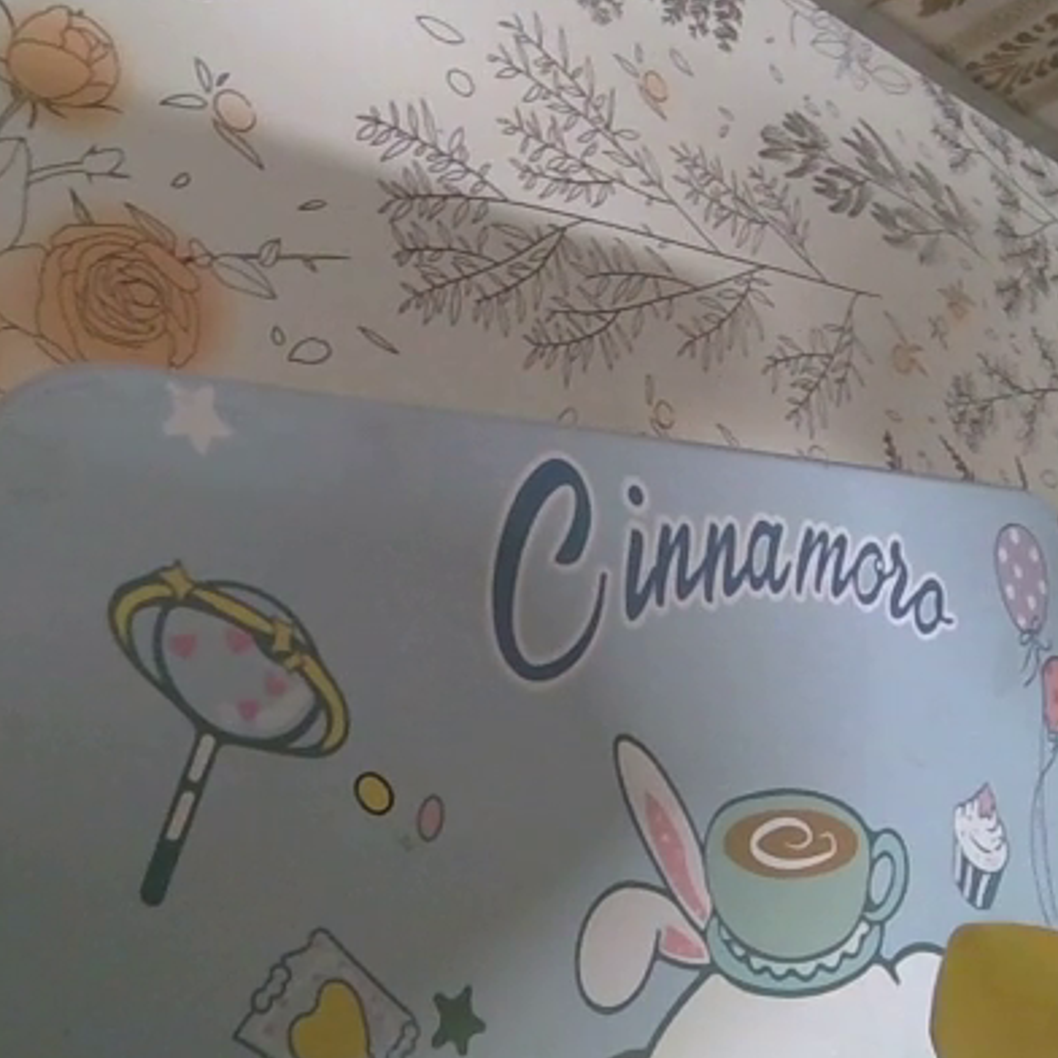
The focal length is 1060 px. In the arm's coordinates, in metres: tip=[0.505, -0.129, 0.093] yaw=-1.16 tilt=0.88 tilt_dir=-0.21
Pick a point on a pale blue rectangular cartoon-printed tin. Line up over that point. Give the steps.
Pale blue rectangular cartoon-printed tin: pixel (414, 821)
Spot straight below the gripper: (415, 977)
Gap right in the image: about -0.002 m
Gap up in the image: about 0.014 m
Image right, in the arm's axes = (cos(yaw), sin(yaw)) = (cos(-1.16), sin(-1.16)) = (0.399, -0.917)
Image up, in the arm's axes = (-sin(yaw), cos(yaw)) = (0.917, 0.399)
Move = gap right * image right + gap up * image up = -0.002 * (0.399, -0.917) + 0.014 * (0.917, 0.399) = (0.012, 0.007) m
Target = tip + move = (0.505, -0.129) + (0.012, 0.007) = (0.517, -0.122) m
Distance to move = sqrt(0.012^2 + 0.007^2) = 0.014 m
Lined up before the move (within 0.02 m)? 0.014 < 0.02, so yes
